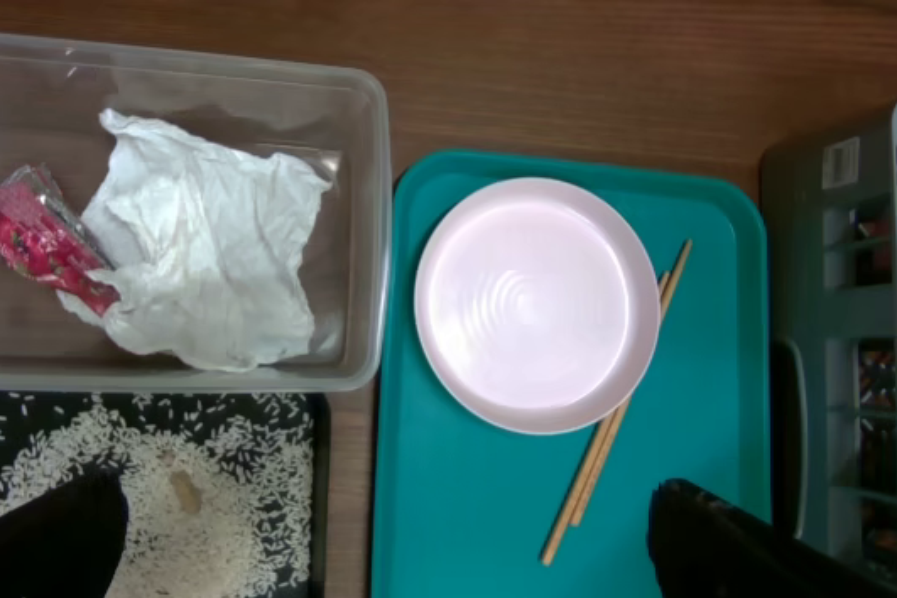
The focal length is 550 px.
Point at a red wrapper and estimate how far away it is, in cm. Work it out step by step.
Location: (22, 220)
Edge pixels: (14, 268), (80, 224)
Span in pixels = √((80 - 14)² + (268 - 224)²) = 79 px
True span ≈ 4.8 cm
Depth = focal length · true span / span in pixels = 550 · 4.8 / 79 = 33.4 cm
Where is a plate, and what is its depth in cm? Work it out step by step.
Location: (536, 294)
Edge pixels: (538, 178), (538, 433)
Span in pixels = 433 - 178 = 255 px
True span ≈ 18.8 cm
Depth = focal length · true span / span in pixels = 550 · 18.8 / 255 = 40.5 cm
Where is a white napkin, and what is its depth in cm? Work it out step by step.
Location: (198, 217)
Edge pixels: (85, 221), (295, 272)
Span in pixels = √((295 - 85)² + (272 - 221)²) = 216 px
True span ≈ 14.5 cm
Depth = focal length · true span / span in pixels = 550 · 14.5 / 216 = 36.9 cm
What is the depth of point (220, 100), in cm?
35.1
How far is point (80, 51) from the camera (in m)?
0.304
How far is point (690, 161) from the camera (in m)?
0.458
